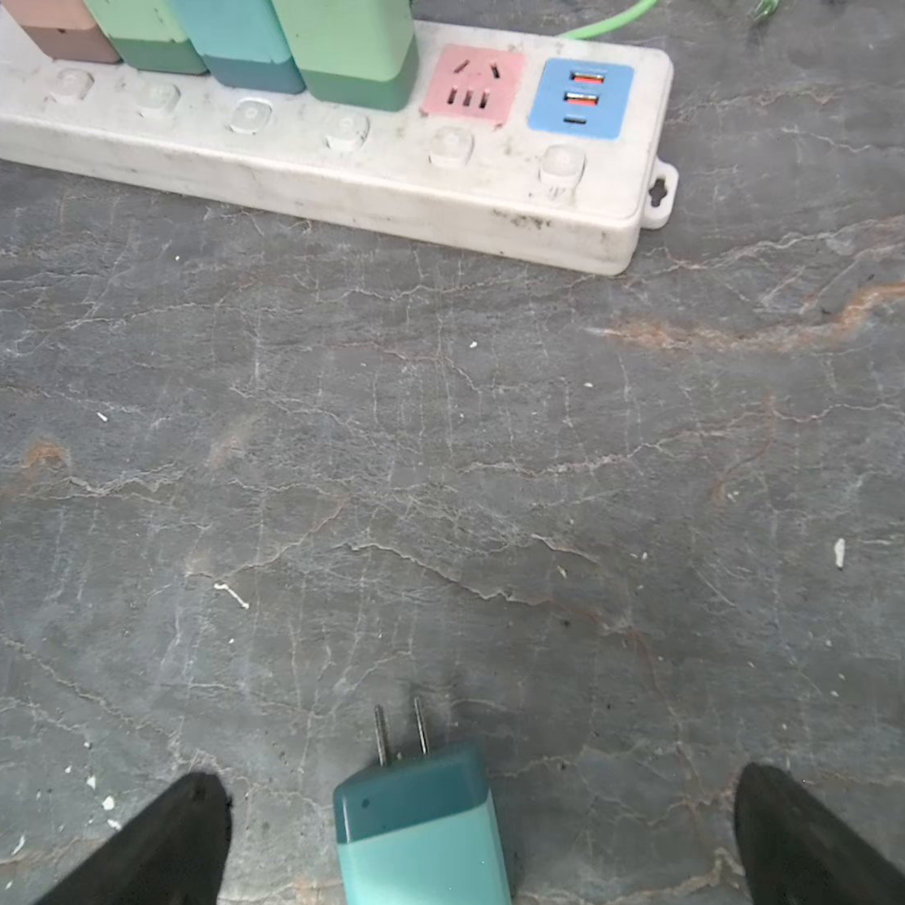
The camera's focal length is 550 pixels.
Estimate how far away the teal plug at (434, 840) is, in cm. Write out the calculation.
True span: about 4.3 cm
Endpoints: (338, 857), (498, 829)
Span in pixels = sqrt((498 - 338)^2 + (857 - 829)^2) = 162 px
Distance = focal length * true span / span in pixels = 550 * 4.3 / 162 = 14.6 cm
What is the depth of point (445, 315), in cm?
21.7
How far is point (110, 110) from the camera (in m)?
0.223
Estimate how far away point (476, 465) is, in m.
0.198
